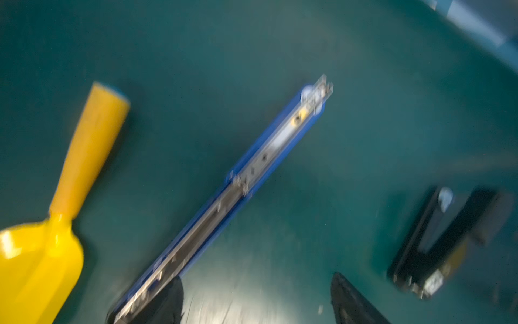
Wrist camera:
(1) A hand sweeping in sideways from the left side of the frame would come level with which one first, the smooth yellow scoop seen at (56, 246) or the blue stapler seen at (252, 168)?
Solution: the smooth yellow scoop
(2) If only the right half of the picture were blacked out, would the smooth yellow scoop seen at (56, 246) be mostly blacked out too?
Solution: no
(3) Printing this photo line by line beginning at the top, would the blue stapler seen at (252, 168) start printing later than the smooth yellow scoop seen at (56, 246)?
Solution: no
(4) If the robot collected items in top-down order as shown in the photo, which of the blue stapler seen at (252, 168) or the smooth yellow scoop seen at (56, 246) would be collected earlier?
Solution: the blue stapler
